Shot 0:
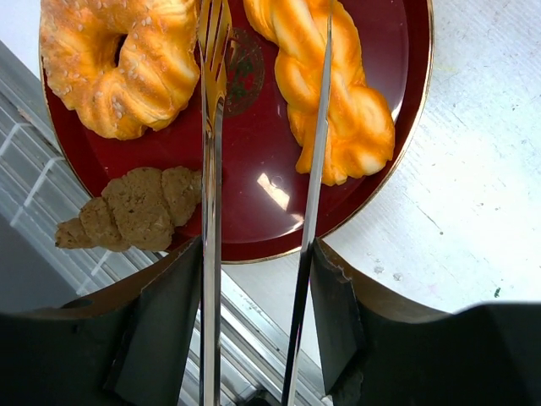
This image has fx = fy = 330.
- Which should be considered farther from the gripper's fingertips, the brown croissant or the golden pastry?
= golden pastry
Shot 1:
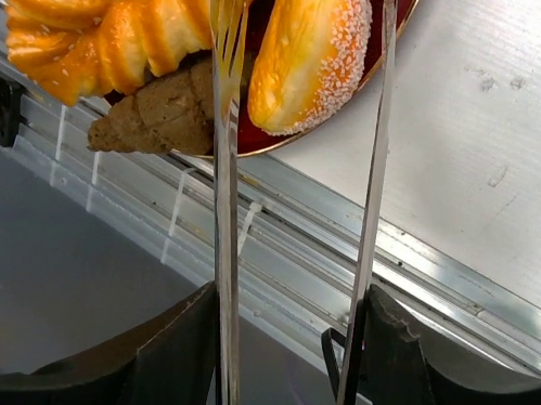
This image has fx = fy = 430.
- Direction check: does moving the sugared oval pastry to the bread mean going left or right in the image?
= left
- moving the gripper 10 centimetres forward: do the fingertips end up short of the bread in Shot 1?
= yes
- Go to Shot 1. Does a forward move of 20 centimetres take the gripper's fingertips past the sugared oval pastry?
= yes
